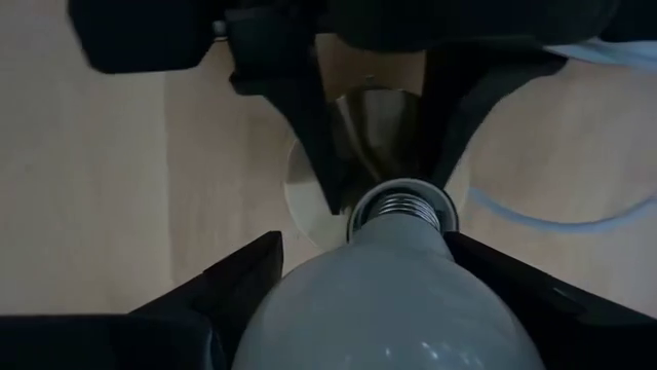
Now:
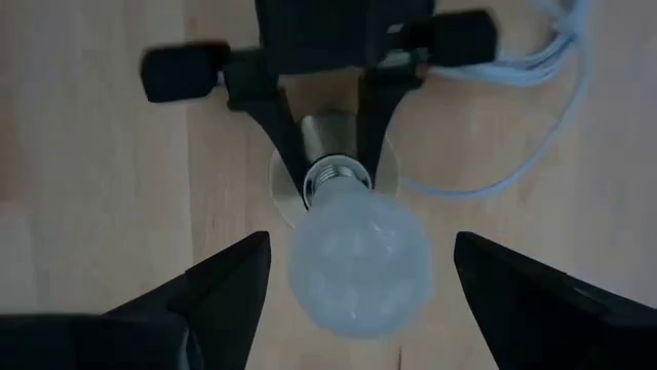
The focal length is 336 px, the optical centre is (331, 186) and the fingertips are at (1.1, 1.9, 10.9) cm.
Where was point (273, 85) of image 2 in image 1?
[308, 53]
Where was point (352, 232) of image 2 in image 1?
out of view
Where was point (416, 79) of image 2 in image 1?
[557, 59]
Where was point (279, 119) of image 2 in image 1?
[313, 109]
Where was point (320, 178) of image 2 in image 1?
[381, 207]
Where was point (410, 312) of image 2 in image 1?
out of view
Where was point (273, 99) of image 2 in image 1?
[307, 76]
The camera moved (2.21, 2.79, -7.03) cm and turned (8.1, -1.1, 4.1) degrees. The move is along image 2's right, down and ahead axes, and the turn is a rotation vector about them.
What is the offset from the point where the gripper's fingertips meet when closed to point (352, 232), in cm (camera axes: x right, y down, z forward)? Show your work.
Match in image 1: out of view, so can't triangulate
Depth by eye ≈ 12.5 cm
Right of the camera = (x − centre x) × depth / focal length = (352 − 331) × 12.5 / 336 = 0.8 cm
Down from the camera = (y − centre y) × depth / focal length = (232 − 186) × 12.5 / 336 = 1.7 cm
From the fingertips = (right, down, depth) − fingertips = (0.8, 1.7, 12.5) − (1.1, 1.9, 10.9) = (-0.3, -0.2, 1.6) cm
Is that point where the fingertips would close? no
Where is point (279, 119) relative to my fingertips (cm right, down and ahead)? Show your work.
Match in image 1: (313, 109)
Lens distortion: small
Without the rotation = (313, 109) rotated by (-8.1, 1.1, -4.1) degrees = (316, 159)
Disparity in y = 159 − 119 = 40 px
Pixels from centre = 159 − 186 = -27 px
Depth = (focal length × move down − pixels from centre × move ahead) / disparity = (336 × 2.79 − (-27) × (-7.03)) / 40 = (937.44 − 189.81) / 40 = 747.63 / 40 = 18.7 cm
Right of the camera = (x − centre x) × depth / focal length = (279 − 331) × 18.7 / 336 = -2.9 cm
Down from the camera = (y − centre y) × depth / focal length = (119 − 186) × 18.7 / 336 = -3.7 cm
From the fingertips = (right, down, depth) − fingertips = (-2.9, -3.7, 18.7) − (1.1, 1.9, 10.9) = (-4.0, -5.6, 7.8) cm
Is that point where the fingertips would close? no
